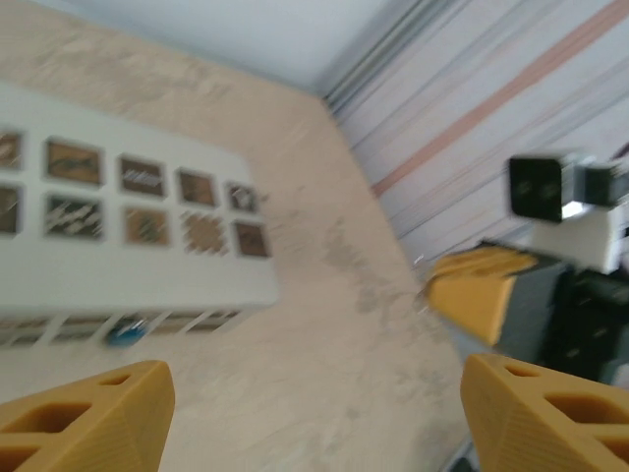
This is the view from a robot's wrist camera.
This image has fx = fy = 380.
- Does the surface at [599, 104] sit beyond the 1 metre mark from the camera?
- no
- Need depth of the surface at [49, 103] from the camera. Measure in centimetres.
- 30.1 centimetres
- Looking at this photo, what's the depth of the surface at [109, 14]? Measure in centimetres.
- 59.4 centimetres
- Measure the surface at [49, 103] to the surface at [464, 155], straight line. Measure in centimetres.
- 67.5 centimetres
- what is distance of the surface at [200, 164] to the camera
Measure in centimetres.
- 37.9 centimetres
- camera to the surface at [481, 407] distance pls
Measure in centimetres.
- 8.5 centimetres
